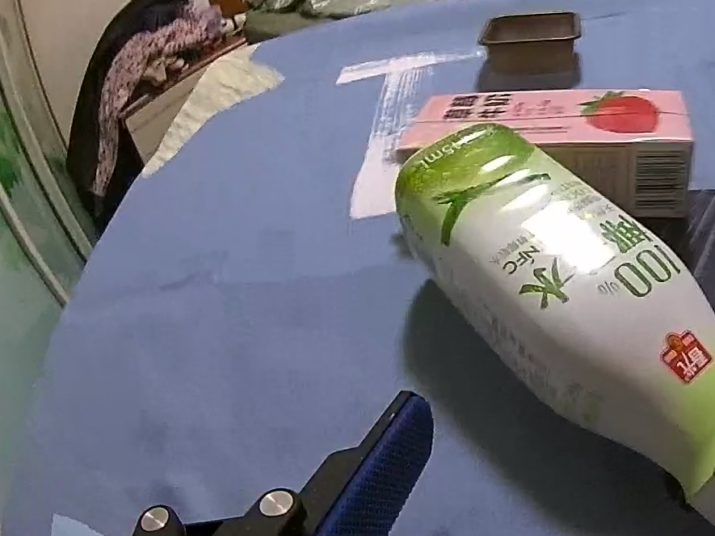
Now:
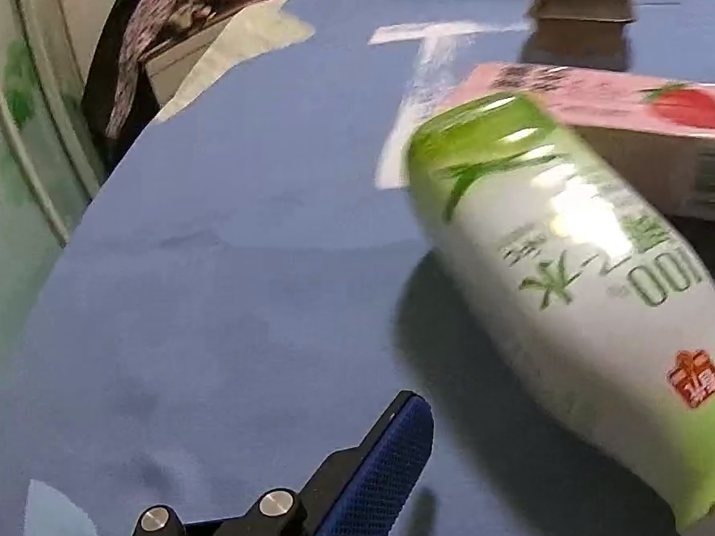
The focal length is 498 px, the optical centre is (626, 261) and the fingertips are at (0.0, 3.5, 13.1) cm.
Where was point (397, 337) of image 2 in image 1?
[406, 354]
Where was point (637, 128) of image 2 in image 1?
[579, 140]
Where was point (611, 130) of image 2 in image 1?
[558, 145]
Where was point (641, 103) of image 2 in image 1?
[581, 116]
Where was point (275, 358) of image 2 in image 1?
[281, 380]
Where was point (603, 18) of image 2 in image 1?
[552, 37]
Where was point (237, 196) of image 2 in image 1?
[230, 237]
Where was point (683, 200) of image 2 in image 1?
[630, 201]
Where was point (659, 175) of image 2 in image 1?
[607, 181]
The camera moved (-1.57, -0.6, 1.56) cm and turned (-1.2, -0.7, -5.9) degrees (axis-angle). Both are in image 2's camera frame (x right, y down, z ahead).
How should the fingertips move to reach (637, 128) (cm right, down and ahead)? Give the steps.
In image 1: (579, 140)
Lens distortion: small
Corrected for the turn = (579, 140) rotated by (1.2, 0.7, 5.9) degrees = (598, 125)
Parallax in x = 598 − 637 = -39 px
Pixels from centre = 598 − 626 = -28 px
Depth = (focal length × move right − pixels from centre × move ahead) / parallax = (498 × (-1.57) − (-28) × 1.56) / (-39) = (-781.86 − (-43.68)) / (-39) = -738.18 / (-39) = 18.9 cm
Right of the camera ≈ 0.4 cm
Down from the camera ≈ -5.2 cm
Offset = (right, down, depth) − fingertips = (0.4, -5.2, 18.9) − (0.0, 3.5, 13.1) = (0.4, -8.7, 5.8) cm
Is that point where the fingertips would close? no
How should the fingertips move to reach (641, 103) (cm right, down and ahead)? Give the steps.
In image 1: (581, 116)
Lens distortion: small
Corrected for the turn = (581, 116) rotated by (1.2, 0.7, 5.9) degrees = (603, 101)
Parallax in x = 603 − 641 = -38 px
Pixels from centre = 603 − 626 = -23 px
Depth = (focal length × move right − pixels from centre × move ahead) / parallax = (498 × (-1.57) − (-23) × 1.56) / (-38) = (-781.86 − (-35.88)) / (-38) = -745.98 / (-38) = 19.6 cm
Right of the camera ≈ 0.6 cm
Down from the camera ≈ -6.5 cm
Offset = (right, down, depth) − fingertips = (0.6, -6.5, 19.6) − (0.0, 3.5, 13.1) = (0.6, -10.0, 6.5) cm
Is that point where the fingertips would close? no
